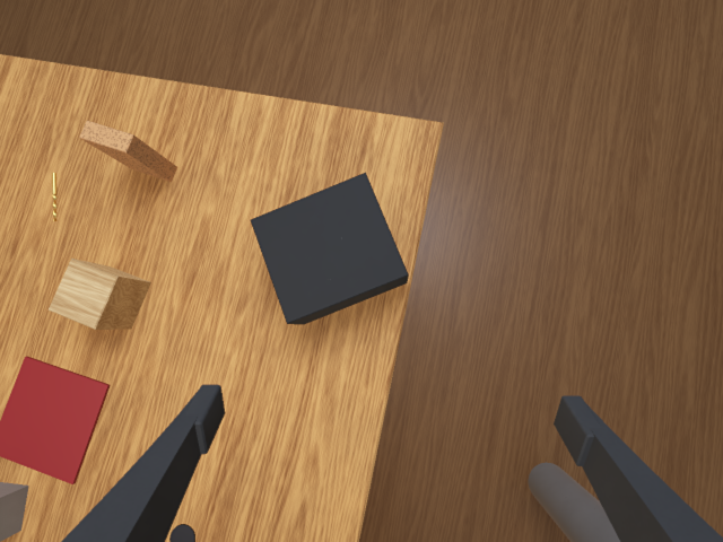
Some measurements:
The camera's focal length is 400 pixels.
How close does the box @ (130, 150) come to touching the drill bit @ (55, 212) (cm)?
~8.8 cm
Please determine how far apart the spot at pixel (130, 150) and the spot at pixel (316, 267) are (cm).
~20.6 cm
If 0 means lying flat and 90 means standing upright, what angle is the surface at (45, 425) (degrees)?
~0 degrees
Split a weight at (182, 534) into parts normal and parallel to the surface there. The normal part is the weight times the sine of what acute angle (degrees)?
~90 degrees
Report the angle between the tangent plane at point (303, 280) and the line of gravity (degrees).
~90 degrees
